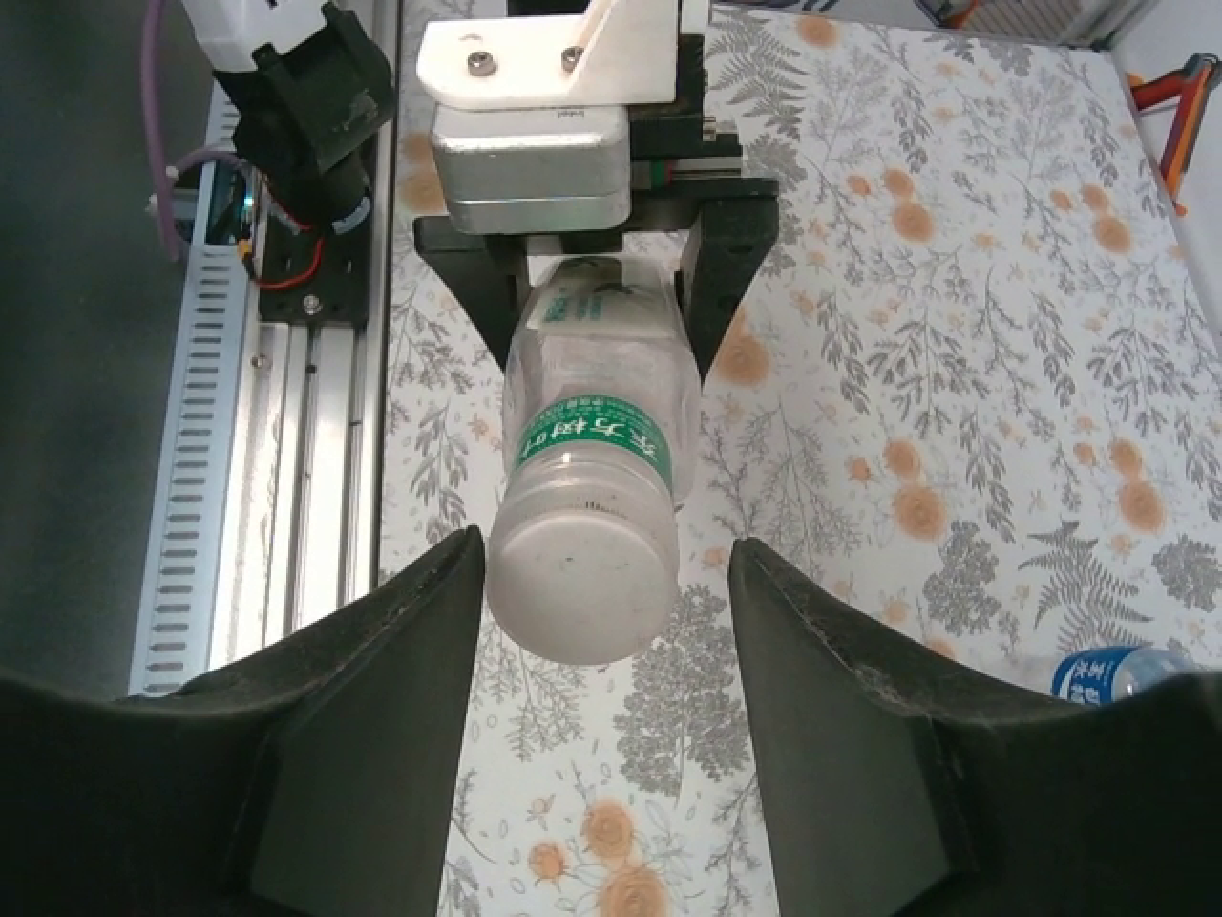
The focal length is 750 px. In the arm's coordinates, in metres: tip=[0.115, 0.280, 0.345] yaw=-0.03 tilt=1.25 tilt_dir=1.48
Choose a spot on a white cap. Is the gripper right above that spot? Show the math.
White cap: pixel (583, 554)
Spot straight below the gripper: (606, 552)
Offset right in the image ≈ -0.005 m
Offset up in the image ≈ 0.000 m
Image right, in the arm's axes = (cos(yaw), sin(yaw)) = (cos(-0.03), sin(-0.03)) = (1.000, -0.030)
Image up, in the arm's axes = (-sin(yaw), cos(yaw)) = (0.030, 1.000)
Move = offset right · image right + offset up · image up = -0.005 · (1.000, -0.030) + 0.000 · (0.030, 1.000) = (-0.005, 0.000) m
New position = tip + move = (0.115, 0.280) + (-0.005, 0.000) = (0.110, 0.280) m
Distance to move = √((-0.005)² + 0.000²) = 0.005 m
Lined up (within 0.02 m)? 0.005 < 0.02, so yes
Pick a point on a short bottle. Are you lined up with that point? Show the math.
Short bottle: pixel (600, 409)
Spot straight below the gripper: (606, 552)
Offset right in the image ≈ 0.003 m
Offset up in the image ≈ 0.043 m
Image right, in the arm's axes = (cos(yaw), sin(yaw)) = (cos(-0.03), sin(-0.03)) = (1.000, -0.030)
Image up, in the arm's axes = (-sin(yaw), cos(yaw)) = (0.030, 1.000)
Move = offset right · image right + offset up · image up = 0.003 · (1.000, -0.030) + 0.043 · (0.030, 1.000) = (0.004, 0.043) m
New position = tip + move = (0.115, 0.280) + (0.004, 0.043) = (0.119, 0.323) m
Distance to move = √(0.004² + 0.043²) = 0.043 m
Lined up (within 0.02 m)? 0.043 ≥ 0.02, so no
